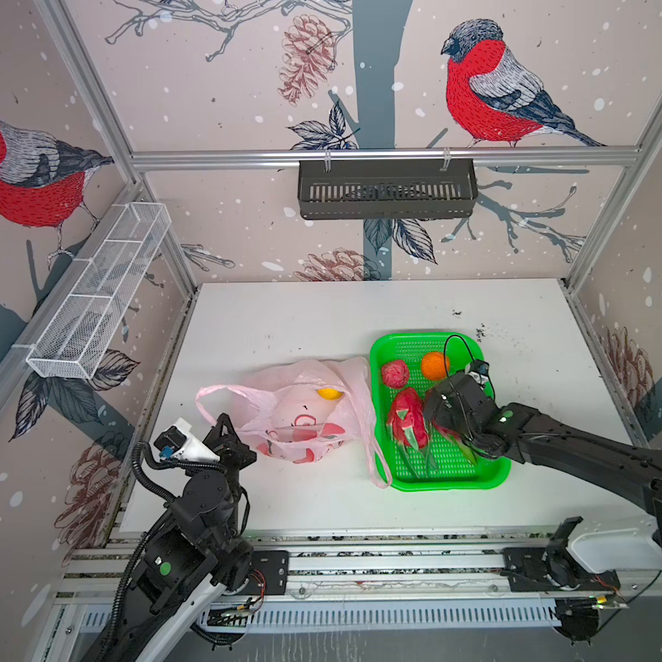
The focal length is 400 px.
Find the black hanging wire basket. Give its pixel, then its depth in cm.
(350, 189), 110.3 cm
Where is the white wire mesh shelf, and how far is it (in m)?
(95, 294), 0.795 m
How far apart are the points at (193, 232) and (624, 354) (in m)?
1.212
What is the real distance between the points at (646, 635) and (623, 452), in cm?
45.8
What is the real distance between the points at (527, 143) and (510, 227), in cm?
24.7
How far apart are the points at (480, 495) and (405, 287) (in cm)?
64.5
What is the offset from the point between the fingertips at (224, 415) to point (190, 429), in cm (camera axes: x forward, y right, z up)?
-10.3, -1.8, 0.3
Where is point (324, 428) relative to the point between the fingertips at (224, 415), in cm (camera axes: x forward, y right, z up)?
12.9, 17.0, -5.8
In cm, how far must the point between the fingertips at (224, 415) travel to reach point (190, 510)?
22.7
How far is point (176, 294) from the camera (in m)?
1.252
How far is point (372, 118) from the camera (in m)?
0.935
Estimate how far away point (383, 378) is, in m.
0.973
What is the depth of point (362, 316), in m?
1.189
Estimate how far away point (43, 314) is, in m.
0.692
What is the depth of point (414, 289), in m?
1.263
